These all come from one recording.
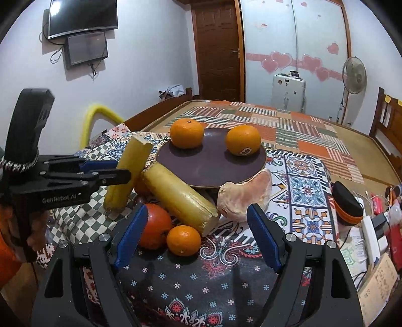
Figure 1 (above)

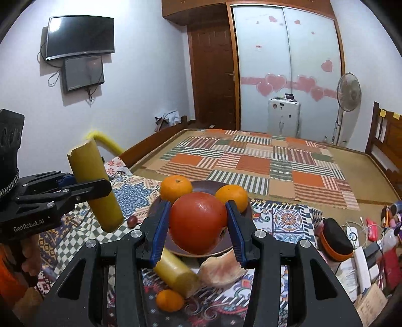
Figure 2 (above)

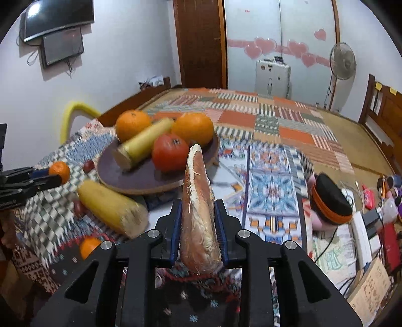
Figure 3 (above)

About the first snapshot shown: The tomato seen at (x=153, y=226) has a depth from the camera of 13.9 cm.
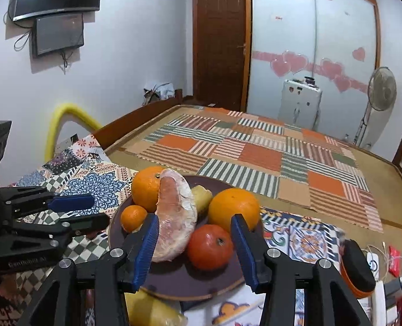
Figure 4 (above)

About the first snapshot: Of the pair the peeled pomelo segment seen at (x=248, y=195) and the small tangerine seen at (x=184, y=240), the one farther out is the peeled pomelo segment.
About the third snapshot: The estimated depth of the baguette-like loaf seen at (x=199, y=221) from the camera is 8.1 cm.
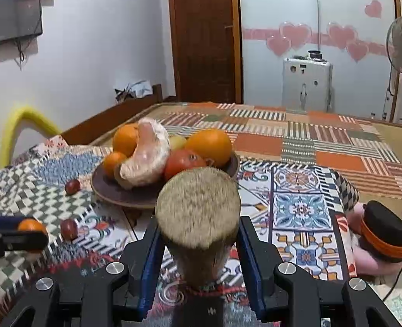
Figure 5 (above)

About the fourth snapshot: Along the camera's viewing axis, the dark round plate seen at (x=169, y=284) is 15.0 cm out.
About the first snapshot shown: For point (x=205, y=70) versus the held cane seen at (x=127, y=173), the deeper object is point (x=205, y=70).
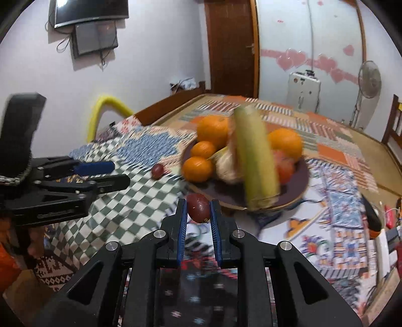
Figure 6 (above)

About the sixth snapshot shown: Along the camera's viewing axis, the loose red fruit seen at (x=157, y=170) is 23.0 cm out.
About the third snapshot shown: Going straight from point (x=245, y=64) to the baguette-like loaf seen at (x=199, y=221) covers 209.6 cm.
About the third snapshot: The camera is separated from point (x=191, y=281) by 10.9 cm.
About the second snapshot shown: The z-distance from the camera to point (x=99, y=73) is 98.3 cm.
